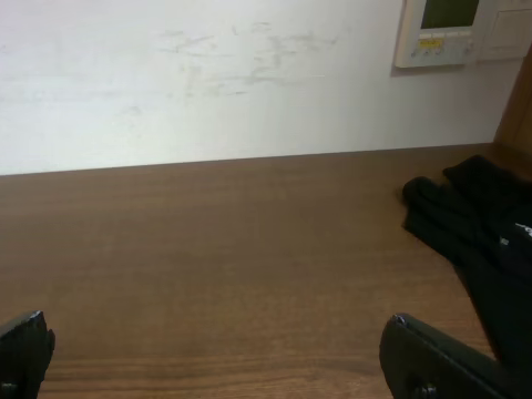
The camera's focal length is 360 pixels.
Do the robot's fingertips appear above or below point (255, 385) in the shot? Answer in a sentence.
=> In the shot, the robot's fingertips are above point (255, 385).
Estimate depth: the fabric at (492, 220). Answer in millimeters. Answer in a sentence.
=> It's roughly 407 mm from the lens.
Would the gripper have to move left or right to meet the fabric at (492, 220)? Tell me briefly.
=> Right, no doubt.
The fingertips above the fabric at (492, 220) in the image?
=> No.
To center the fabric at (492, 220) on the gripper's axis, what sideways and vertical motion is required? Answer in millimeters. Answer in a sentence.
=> The gripper should go 315 mm to the right and 120 mm down.
